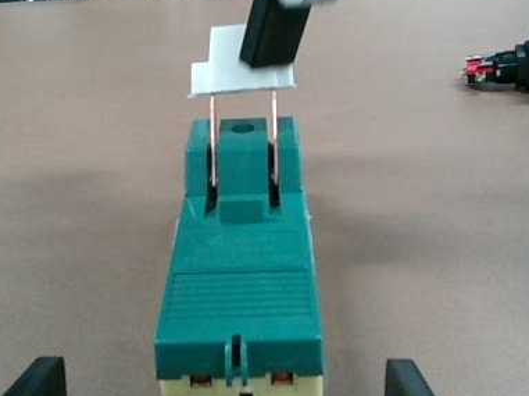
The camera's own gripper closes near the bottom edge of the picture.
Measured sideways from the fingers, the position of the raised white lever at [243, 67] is 5 millimeters right.
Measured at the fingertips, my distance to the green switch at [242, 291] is 37 millimeters.
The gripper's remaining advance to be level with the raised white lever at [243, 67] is 44 millimeters.
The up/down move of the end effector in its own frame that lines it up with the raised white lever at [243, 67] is 102 millimeters up.
